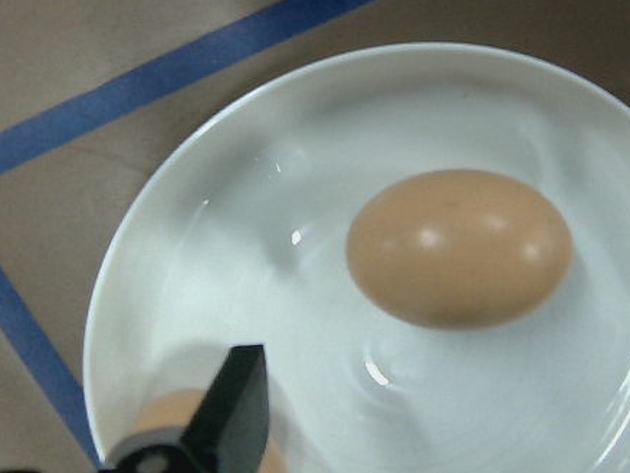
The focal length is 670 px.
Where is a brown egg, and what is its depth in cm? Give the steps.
Location: (455, 248)
Edges: (347, 248), (571, 248)
Span in pixels = 571 − 347 = 224 px
Actual span ≈ 6.9 cm
Distance = focal length × actual span ÷ span in pixels = 670 × 6.9 ÷ 224 = 20.6 cm
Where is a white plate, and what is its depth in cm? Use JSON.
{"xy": [547, 401], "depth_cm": 21.9}
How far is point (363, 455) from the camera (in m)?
0.214
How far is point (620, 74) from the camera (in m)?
0.204
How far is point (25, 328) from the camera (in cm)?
19.6
